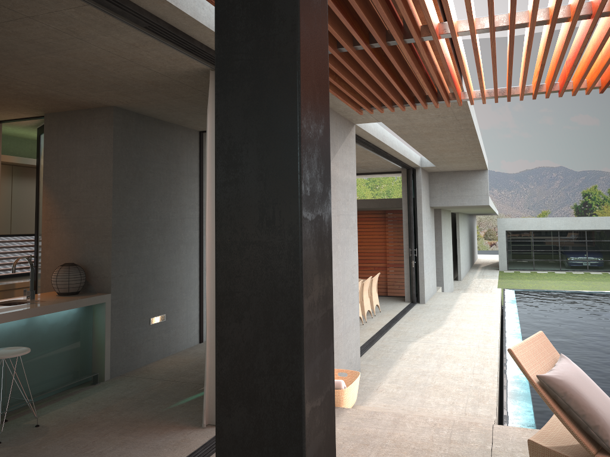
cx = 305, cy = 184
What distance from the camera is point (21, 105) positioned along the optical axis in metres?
5.74

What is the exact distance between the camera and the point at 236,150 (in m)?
0.69

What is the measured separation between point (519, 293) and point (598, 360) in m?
7.15

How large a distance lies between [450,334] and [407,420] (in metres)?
5.06

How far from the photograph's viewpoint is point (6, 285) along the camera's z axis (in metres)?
6.76

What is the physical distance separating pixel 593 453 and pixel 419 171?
9.99 meters

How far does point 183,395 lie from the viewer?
5.03 m

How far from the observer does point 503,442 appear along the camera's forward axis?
12.8ft

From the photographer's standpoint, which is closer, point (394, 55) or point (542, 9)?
point (542, 9)

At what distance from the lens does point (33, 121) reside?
6.57 metres

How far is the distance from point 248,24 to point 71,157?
5870 millimetres

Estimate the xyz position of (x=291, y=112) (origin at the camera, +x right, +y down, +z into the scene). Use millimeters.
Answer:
(-17, -91, 666)

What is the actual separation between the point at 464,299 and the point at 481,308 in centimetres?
138

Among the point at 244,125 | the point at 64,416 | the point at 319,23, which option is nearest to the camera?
the point at 244,125

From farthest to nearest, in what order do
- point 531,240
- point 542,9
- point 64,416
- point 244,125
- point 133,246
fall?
point 531,240, point 133,246, point 64,416, point 542,9, point 244,125

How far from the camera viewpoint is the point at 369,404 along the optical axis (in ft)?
18.4

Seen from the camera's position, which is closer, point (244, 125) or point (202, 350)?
point (244, 125)

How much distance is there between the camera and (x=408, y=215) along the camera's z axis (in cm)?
1286

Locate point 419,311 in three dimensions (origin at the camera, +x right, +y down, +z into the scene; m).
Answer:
(2.48, 2.77, 11.46)

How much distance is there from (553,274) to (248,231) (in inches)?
1102

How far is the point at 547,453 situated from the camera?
3.16m

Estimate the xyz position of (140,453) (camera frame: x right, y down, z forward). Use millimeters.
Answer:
(-1169, 1920, 3749)

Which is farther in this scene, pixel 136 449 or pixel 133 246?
pixel 133 246
